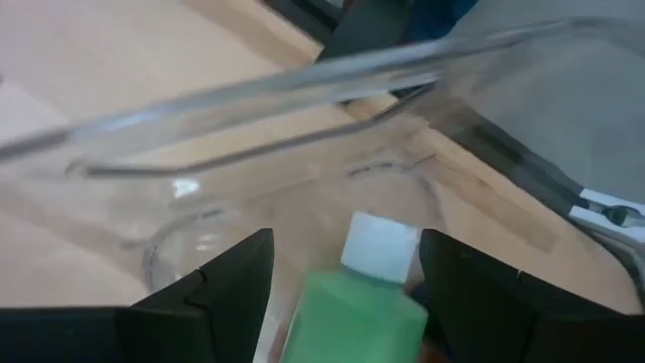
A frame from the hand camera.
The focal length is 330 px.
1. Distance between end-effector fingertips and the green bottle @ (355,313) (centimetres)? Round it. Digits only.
3
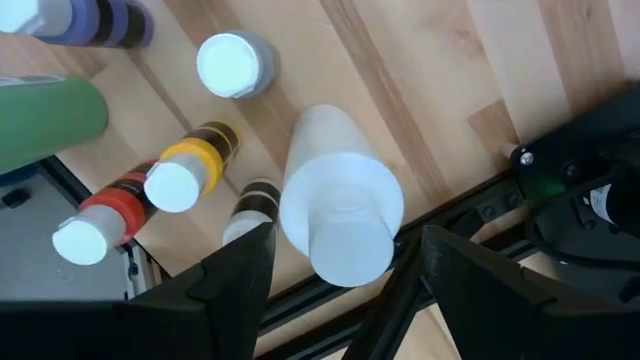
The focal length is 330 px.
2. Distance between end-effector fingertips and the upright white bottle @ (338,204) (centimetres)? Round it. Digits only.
1
